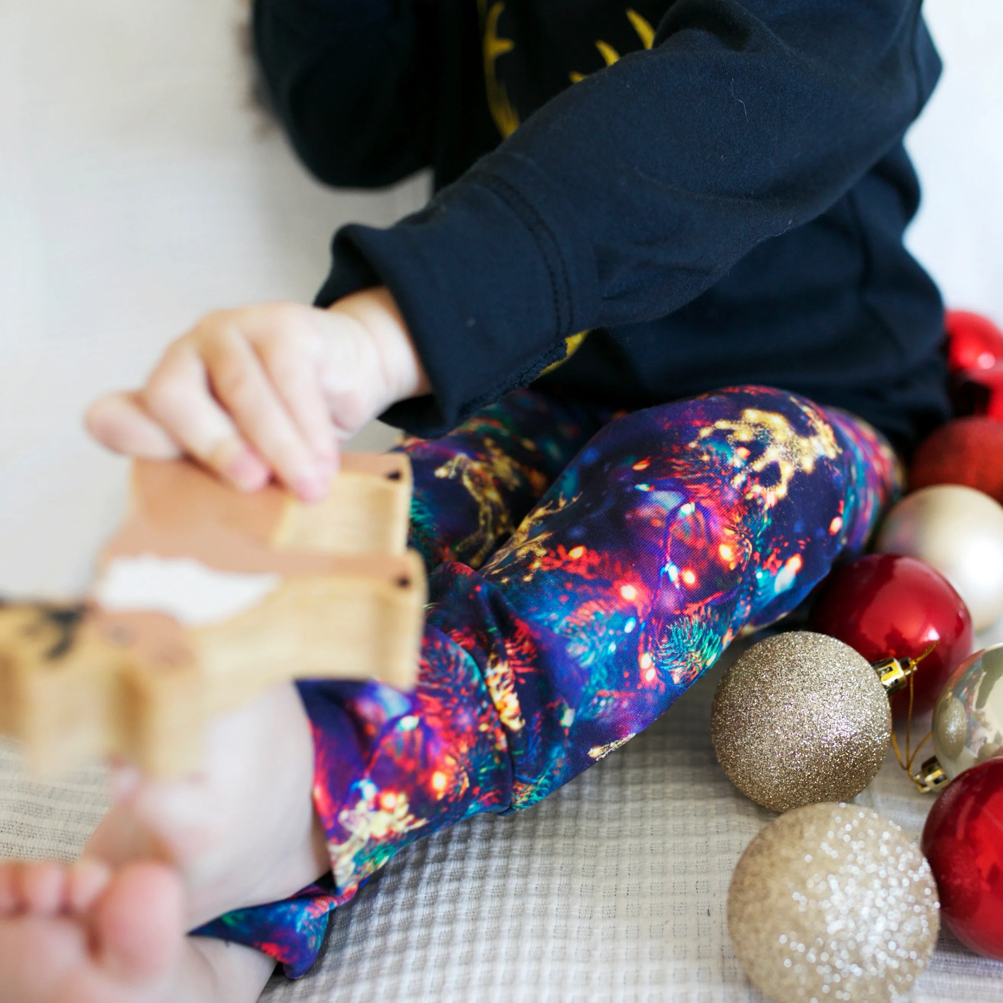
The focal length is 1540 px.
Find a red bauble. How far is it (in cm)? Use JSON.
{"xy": [897, 620], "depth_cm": 56.9}
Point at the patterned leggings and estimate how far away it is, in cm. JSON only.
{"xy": [569, 607], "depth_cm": 49.1}
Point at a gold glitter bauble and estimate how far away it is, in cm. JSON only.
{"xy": [800, 721], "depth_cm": 51.0}
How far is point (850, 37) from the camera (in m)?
0.580
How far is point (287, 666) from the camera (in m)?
0.384
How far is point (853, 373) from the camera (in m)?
0.660
